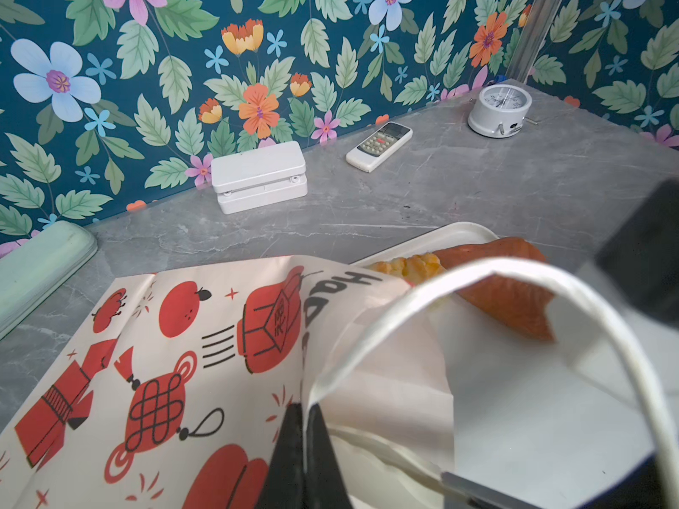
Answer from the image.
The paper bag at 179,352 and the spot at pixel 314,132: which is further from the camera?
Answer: The spot at pixel 314,132
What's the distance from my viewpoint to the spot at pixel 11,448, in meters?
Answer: ~0.166 m
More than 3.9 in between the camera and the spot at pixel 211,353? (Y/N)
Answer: Y
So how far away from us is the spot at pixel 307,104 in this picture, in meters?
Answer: ~0.516 m
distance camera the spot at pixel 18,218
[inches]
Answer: ~15.2 in
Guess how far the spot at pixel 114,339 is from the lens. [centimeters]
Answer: ~18.9 cm
